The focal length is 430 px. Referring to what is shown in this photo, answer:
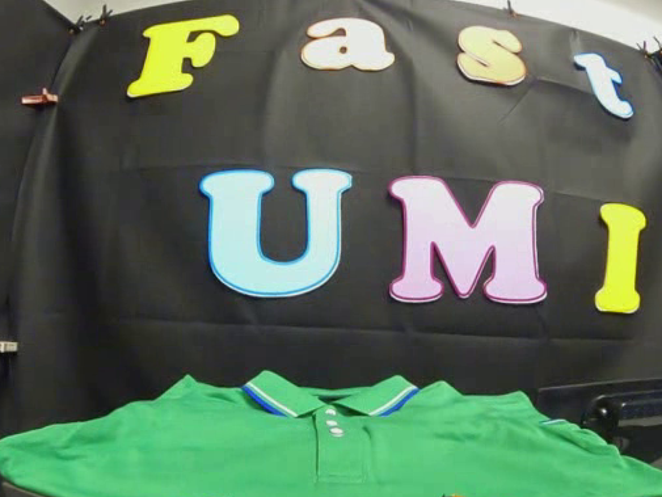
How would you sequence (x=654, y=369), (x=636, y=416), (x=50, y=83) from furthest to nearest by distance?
1. (x=50, y=83)
2. (x=654, y=369)
3. (x=636, y=416)

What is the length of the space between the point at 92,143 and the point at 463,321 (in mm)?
1040

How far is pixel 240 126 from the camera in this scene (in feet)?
3.190

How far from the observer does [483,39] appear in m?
1.031

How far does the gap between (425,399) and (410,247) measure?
57.2cm

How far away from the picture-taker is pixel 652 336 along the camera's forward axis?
86.1 centimetres

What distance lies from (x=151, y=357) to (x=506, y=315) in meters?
0.813

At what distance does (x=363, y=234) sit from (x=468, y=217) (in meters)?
0.242

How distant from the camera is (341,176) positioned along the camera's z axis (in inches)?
37.49

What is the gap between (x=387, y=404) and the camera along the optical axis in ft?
1.193

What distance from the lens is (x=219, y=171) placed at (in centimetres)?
95.3

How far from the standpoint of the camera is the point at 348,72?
100.3cm

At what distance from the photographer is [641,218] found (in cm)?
92.5

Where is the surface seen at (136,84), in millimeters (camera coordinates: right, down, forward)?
(-505, -530, 993)

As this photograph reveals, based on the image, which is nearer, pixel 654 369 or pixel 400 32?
pixel 654 369

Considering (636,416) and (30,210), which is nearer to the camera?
(636,416)

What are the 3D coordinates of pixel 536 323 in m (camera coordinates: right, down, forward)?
(0.468, 0.177, 0.884)
